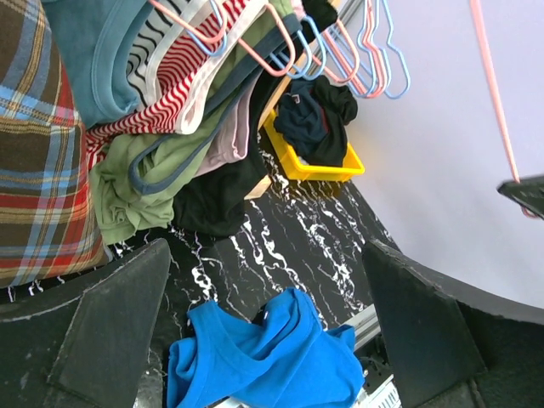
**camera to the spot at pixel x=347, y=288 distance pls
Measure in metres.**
Approximately 0.716 meters

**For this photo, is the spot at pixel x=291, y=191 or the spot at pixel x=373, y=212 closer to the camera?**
The spot at pixel x=291, y=191

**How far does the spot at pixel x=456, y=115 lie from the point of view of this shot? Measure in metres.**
Approximately 0.765 meters

